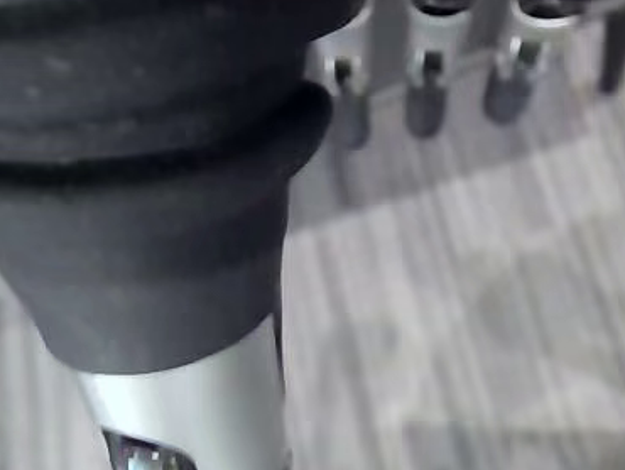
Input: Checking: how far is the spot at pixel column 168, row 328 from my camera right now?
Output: About 6.8 centimetres
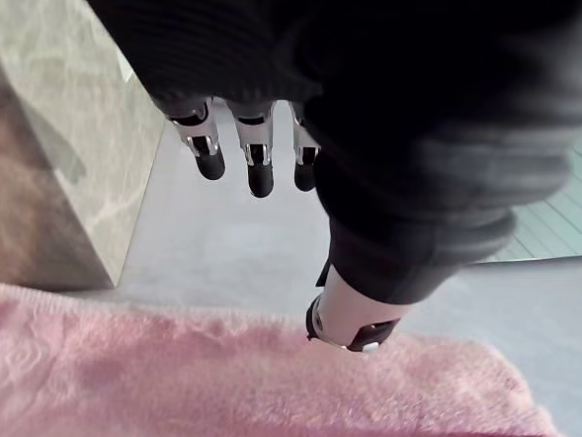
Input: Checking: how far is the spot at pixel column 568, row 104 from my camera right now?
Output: About 5.0 centimetres
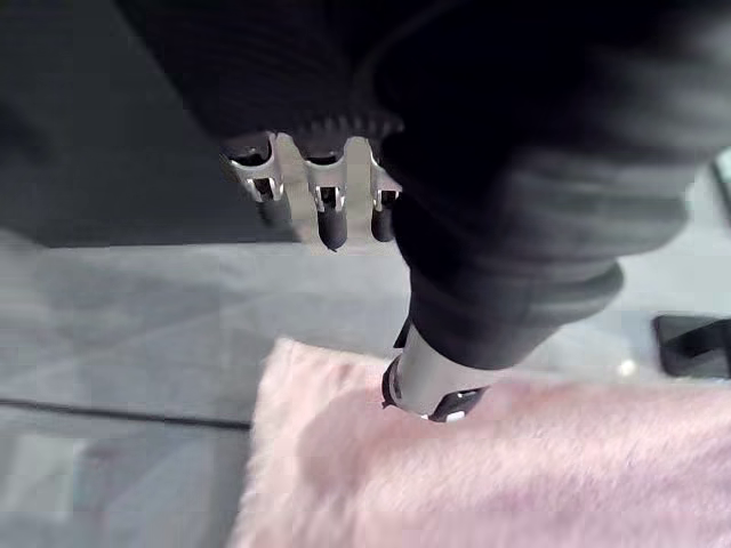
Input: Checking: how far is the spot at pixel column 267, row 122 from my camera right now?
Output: About 8.2 centimetres
